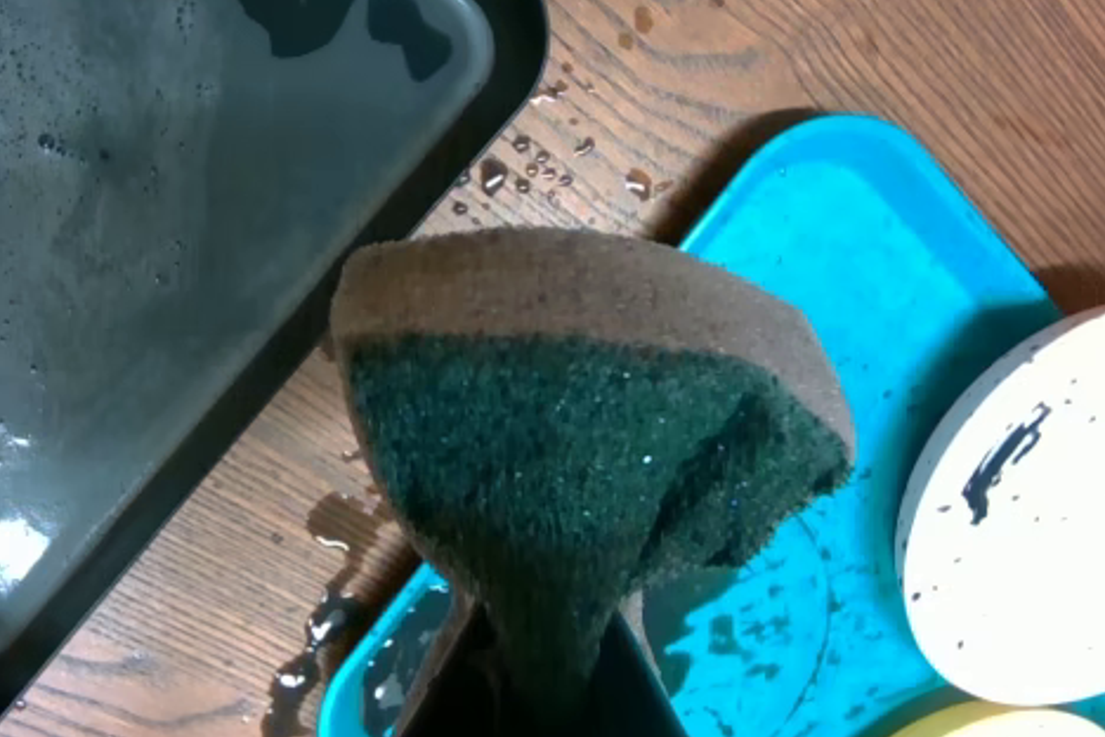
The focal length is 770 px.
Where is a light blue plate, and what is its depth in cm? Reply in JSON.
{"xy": [839, 223], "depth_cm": 27.3}
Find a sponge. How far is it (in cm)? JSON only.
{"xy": [598, 407], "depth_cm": 6.9}
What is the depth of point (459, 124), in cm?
22.6
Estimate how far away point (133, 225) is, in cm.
21.5
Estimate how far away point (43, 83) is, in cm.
20.1
